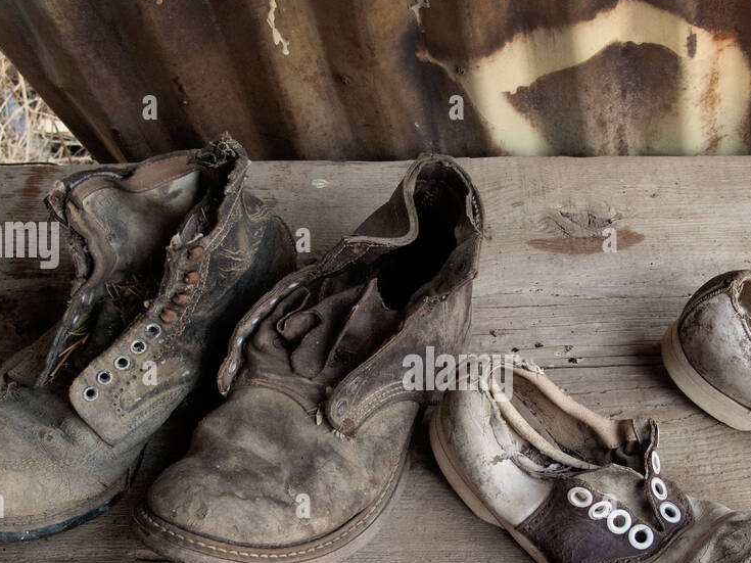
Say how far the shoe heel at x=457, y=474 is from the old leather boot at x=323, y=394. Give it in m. about 0.08 m
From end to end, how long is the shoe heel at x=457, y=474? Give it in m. about 0.07 m
